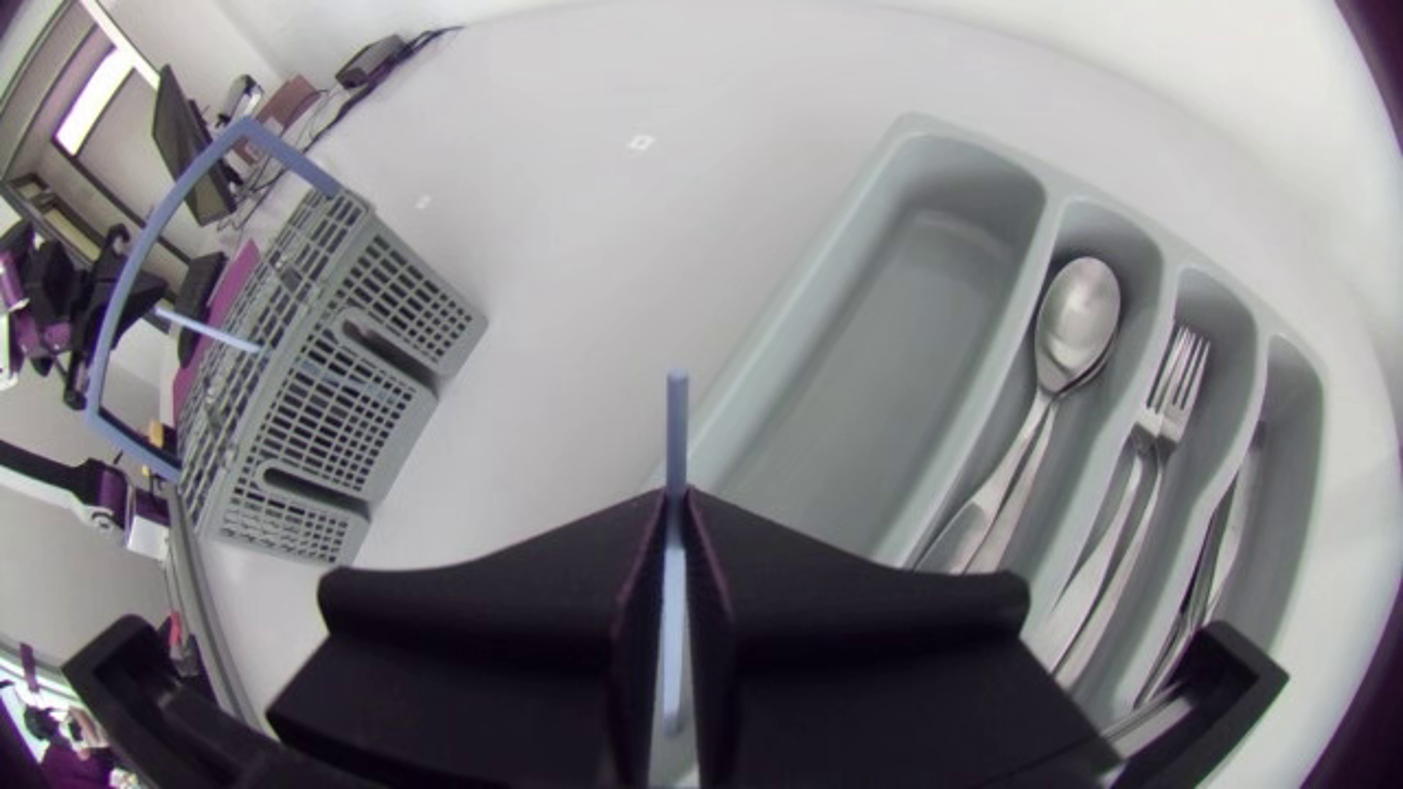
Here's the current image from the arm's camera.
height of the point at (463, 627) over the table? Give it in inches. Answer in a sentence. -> Its height is 7.1 inches.
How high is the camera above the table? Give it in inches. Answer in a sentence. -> It's 8.5 inches up.
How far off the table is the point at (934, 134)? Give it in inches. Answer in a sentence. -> It's 2.3 inches up.
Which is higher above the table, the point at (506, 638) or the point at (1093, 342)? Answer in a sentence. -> It's the point at (506, 638).
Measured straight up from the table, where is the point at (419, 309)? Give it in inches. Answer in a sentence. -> Its height is 2.0 inches.
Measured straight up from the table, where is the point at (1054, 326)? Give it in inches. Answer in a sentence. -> Its height is 0.8 inches.
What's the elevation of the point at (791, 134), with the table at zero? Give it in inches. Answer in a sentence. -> Its height is 0.0 inches.
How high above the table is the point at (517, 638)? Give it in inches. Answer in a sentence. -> Its height is 7.0 inches.
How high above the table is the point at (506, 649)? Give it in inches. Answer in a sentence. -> Its height is 7.0 inches.
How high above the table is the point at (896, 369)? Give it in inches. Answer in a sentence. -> It's 0.0 inches up.
